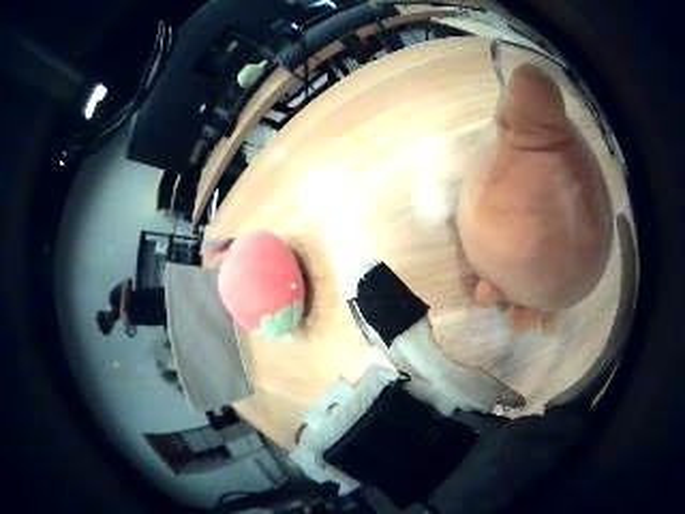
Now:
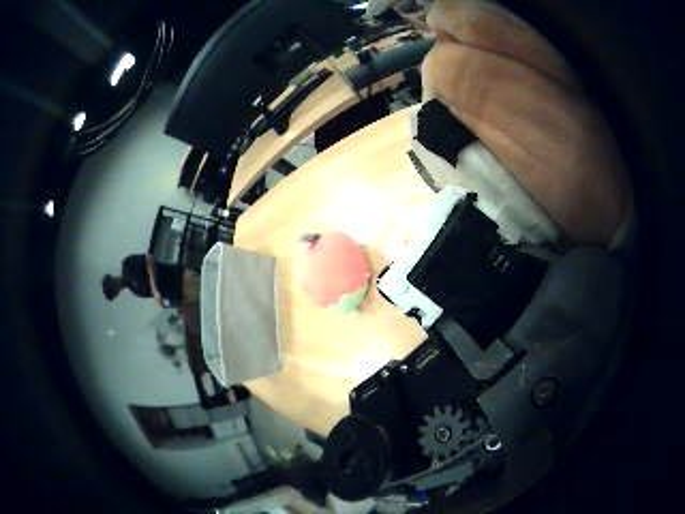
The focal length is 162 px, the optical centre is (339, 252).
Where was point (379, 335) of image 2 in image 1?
[334, 362]
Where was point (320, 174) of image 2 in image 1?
[262, 168]
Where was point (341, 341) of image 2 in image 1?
[295, 367]
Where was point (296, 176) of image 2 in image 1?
[244, 177]
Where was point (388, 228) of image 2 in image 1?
[328, 214]
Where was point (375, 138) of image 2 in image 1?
[314, 112]
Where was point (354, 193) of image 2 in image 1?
[291, 180]
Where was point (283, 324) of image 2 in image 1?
[244, 345]
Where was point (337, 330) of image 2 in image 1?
[289, 354]
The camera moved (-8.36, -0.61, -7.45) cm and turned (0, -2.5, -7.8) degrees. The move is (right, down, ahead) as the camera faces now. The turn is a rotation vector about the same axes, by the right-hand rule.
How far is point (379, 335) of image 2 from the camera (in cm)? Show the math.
Match in image 1: (334, 362)
Lens distortion: too large to triangulate
Depth ≈ 24.7 cm
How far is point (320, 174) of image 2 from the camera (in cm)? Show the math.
Match in image 1: (262, 168)
Lens distortion: too large to triangulate
Depth ≈ 40.6 cm
